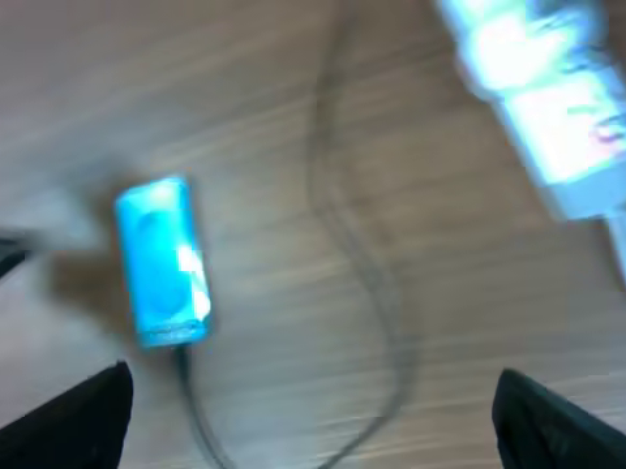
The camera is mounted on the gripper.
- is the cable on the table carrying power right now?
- Can't tell from a photo whether the cable is live.
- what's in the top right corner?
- A pale, whitish-blue blocky object, too blurry to identify for sure.
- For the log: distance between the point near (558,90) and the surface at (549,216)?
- 90mm
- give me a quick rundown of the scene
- Blurry view of a brownish, wood-look surface with a thin dark cable curving across it. There's a bright blue rectangular piece on the left and a pale, whitish-blue object at the upper right. Dark gripper tips show at the bottom corners.
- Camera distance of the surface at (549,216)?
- 313mm
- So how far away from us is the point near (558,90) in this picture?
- 288mm
